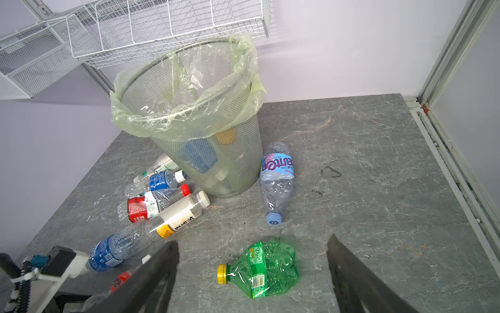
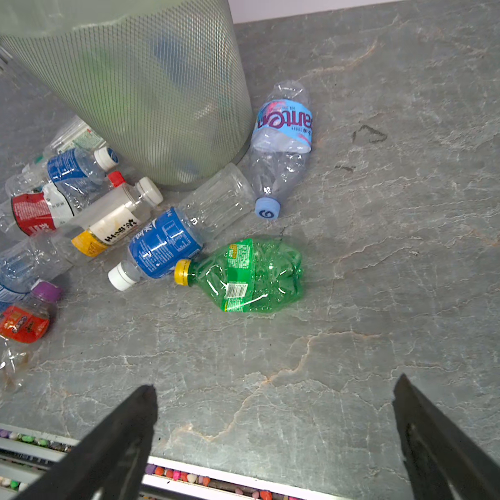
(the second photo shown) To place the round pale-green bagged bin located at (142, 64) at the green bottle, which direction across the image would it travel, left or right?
right
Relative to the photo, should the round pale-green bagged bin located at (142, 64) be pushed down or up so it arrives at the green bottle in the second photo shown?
down
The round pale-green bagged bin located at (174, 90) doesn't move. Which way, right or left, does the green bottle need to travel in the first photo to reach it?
left
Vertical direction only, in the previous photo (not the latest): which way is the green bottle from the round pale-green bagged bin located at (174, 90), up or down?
down
